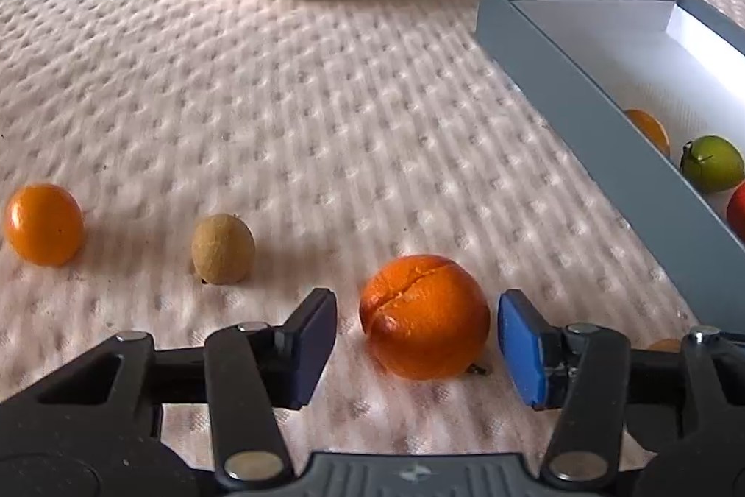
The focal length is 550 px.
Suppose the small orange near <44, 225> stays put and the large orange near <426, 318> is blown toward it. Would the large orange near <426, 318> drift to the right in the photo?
No
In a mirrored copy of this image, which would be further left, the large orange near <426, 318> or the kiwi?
The large orange
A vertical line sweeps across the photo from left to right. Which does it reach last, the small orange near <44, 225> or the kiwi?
The kiwi
